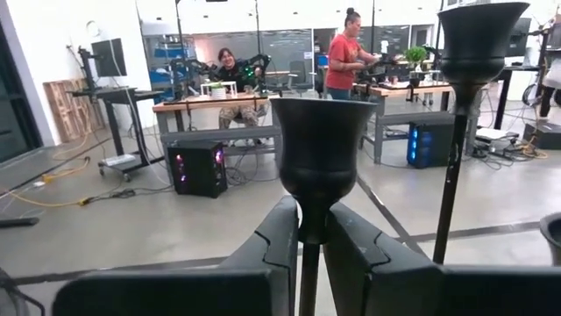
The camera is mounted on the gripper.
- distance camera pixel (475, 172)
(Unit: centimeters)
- Roughly 297.8 cm.
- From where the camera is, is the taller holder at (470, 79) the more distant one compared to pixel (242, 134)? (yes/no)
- no
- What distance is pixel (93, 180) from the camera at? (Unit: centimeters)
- That's 317.4 cm.
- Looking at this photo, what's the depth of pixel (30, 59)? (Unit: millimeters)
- That's 4025 mm.
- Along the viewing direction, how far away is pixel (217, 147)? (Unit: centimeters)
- Maybe 263.9 cm.
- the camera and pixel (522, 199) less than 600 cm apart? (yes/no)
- yes
